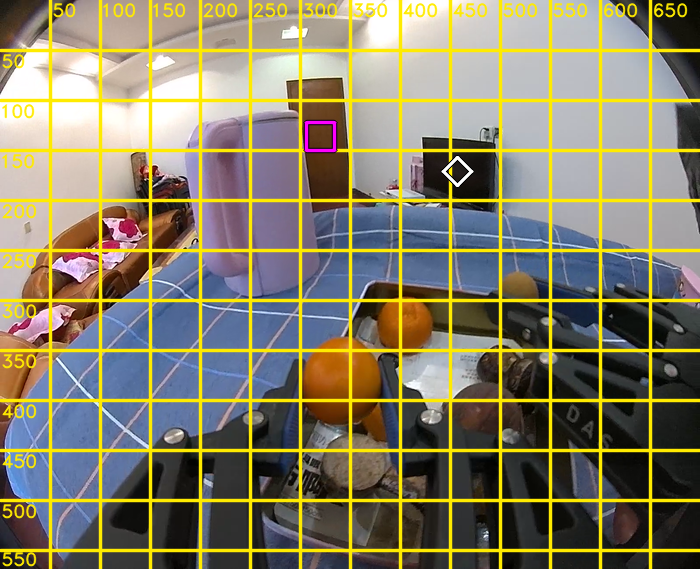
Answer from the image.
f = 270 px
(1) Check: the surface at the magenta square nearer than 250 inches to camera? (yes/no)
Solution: yes
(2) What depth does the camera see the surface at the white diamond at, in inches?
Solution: 60.3
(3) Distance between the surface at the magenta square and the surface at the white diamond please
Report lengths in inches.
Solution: 114.7
